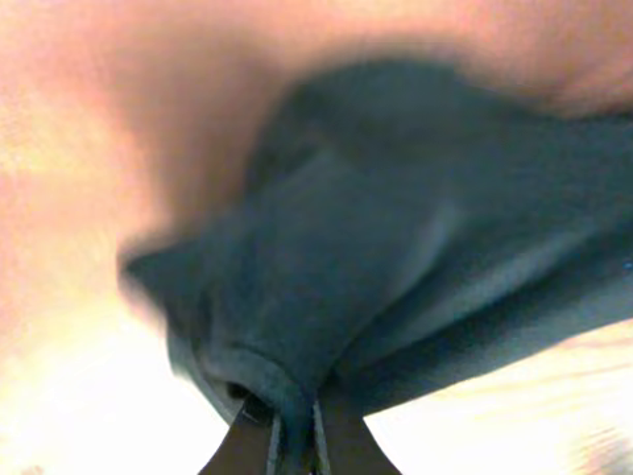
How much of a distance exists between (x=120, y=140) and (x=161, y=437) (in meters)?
0.234

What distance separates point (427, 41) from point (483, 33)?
0.205ft

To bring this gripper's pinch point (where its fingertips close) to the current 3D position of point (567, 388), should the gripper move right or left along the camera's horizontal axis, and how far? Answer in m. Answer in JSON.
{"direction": "right", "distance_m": 0.240}

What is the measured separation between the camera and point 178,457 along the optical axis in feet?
1.045

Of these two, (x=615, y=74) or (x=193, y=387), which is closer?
(x=193, y=387)

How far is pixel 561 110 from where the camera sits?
447mm

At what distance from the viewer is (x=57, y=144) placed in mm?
321

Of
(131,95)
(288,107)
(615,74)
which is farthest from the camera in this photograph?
(615,74)

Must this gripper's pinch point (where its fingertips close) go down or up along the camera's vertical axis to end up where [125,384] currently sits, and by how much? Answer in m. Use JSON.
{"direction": "down", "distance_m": 0.078}

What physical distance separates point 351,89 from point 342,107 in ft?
0.075

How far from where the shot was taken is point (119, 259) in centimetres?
32.4

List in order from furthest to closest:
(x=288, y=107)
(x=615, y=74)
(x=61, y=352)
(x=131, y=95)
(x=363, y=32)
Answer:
(x=615, y=74)
(x=363, y=32)
(x=288, y=107)
(x=131, y=95)
(x=61, y=352)

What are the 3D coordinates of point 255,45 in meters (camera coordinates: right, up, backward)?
(-0.054, 0.168, -0.372)

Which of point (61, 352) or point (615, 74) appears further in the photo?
point (615, 74)

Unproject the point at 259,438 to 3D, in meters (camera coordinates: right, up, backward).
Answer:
(-0.009, -0.030, -0.063)

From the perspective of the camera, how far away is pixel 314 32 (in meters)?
0.388

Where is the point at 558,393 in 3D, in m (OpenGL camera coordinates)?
(0.223, -0.145, -0.408)

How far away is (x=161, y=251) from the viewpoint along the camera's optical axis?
33.1 centimetres

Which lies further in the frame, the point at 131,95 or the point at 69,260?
the point at 131,95

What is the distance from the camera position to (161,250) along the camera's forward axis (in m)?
0.331

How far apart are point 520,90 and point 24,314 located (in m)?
0.484

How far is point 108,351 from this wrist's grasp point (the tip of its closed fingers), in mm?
272

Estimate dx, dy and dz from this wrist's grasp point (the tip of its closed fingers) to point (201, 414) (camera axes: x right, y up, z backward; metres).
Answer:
(-0.083, -0.104, -0.231)

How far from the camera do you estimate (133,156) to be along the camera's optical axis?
335 millimetres

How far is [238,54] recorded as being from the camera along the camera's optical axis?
1.206ft

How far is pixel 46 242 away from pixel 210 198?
128 millimetres

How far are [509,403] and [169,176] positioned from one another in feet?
1.174
